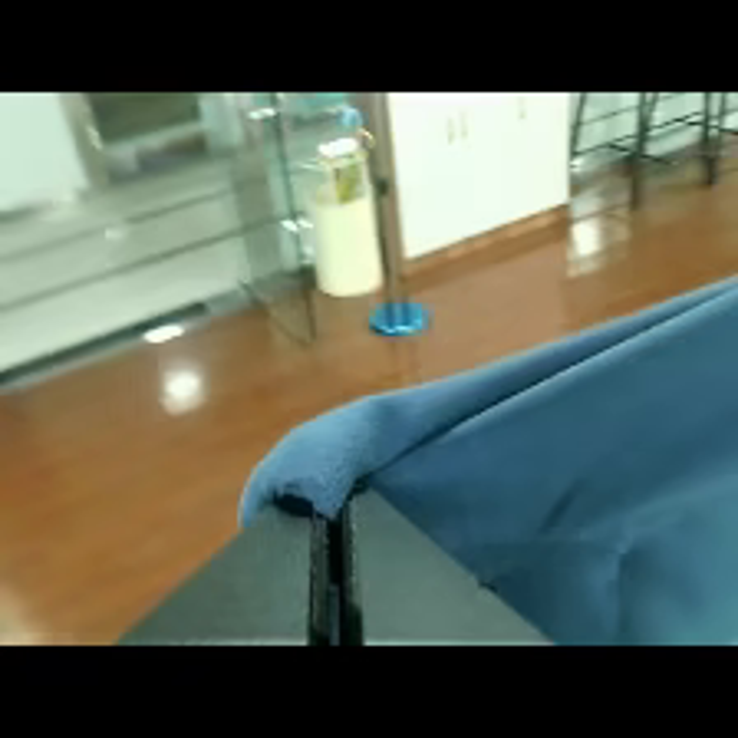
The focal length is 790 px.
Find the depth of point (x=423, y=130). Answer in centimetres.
247 centimetres.
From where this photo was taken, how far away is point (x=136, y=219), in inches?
92 inches.
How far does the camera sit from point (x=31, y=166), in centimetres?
211 centimetres.
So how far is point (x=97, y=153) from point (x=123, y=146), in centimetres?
8 centimetres.
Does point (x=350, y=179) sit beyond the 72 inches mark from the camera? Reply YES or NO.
YES.
